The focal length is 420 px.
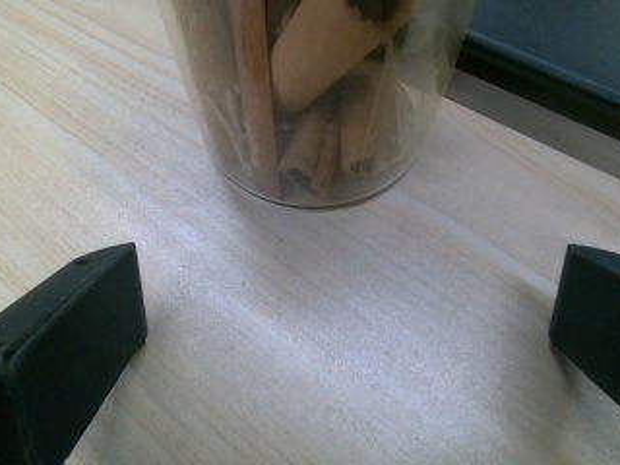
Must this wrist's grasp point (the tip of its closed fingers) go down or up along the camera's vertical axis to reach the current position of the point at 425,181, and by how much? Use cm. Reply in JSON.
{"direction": "up", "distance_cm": 2.0}

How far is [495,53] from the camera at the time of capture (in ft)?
0.378

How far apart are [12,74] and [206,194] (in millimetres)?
81

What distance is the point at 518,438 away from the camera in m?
0.086

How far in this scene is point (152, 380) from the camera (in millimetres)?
91

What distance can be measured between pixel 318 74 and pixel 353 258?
1.82 inches

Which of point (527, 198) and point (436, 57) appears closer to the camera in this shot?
point (436, 57)

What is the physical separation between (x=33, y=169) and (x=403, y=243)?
0.339ft

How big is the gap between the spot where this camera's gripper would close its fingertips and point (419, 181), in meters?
0.030

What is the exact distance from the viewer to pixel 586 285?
0.074m

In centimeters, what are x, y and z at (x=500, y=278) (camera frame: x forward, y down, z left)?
(10.2, 1.1, -4.7)

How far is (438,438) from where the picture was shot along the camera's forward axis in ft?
0.283

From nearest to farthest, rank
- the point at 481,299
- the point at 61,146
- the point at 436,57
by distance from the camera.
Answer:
1. the point at 436,57
2. the point at 481,299
3. the point at 61,146

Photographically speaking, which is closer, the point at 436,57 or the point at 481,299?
the point at 436,57

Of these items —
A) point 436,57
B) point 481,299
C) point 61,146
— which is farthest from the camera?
point 61,146

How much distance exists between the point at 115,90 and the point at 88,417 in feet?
0.332

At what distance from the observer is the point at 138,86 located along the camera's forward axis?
0.431ft

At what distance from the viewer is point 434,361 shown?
9.3 cm

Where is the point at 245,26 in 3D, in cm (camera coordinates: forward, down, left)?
(7.0, -3.5, 1.1)

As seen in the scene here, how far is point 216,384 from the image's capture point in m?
0.091

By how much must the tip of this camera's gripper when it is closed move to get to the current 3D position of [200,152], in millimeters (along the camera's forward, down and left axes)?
(7, -29, 40)

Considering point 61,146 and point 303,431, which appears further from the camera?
point 61,146

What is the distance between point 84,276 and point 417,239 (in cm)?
7.5

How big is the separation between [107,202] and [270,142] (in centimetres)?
5.1

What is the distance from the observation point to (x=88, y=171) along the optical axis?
0.382ft

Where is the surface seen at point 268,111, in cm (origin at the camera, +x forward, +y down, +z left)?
(8.5, -2.4, 0.8)

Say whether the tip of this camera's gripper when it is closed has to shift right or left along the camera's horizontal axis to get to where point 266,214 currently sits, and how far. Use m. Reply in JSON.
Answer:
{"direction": "left", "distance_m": 0.020}
